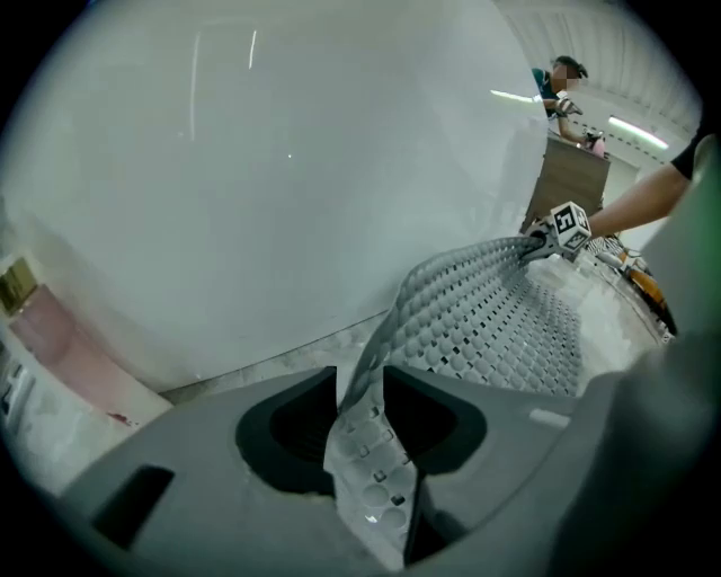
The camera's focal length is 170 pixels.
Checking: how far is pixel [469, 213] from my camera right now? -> 9.2 in.
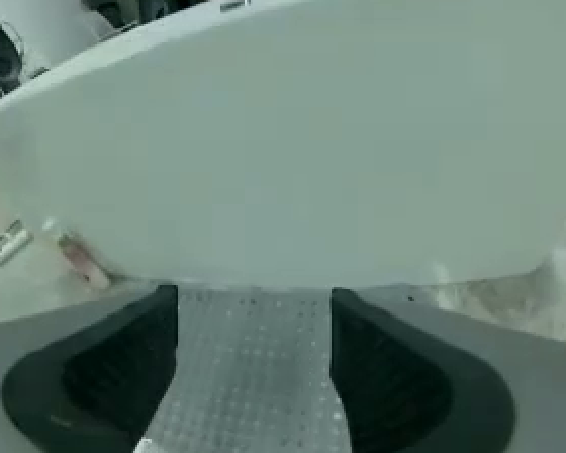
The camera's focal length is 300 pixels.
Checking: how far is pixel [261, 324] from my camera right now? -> 27.6 in.
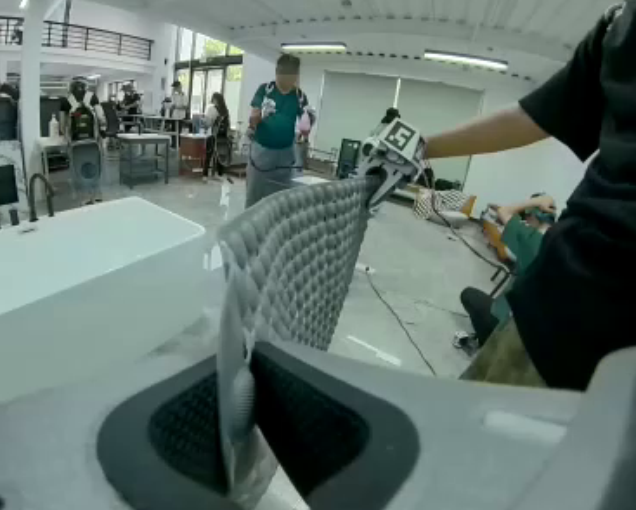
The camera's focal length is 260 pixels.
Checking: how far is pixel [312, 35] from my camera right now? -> 139.6 in.
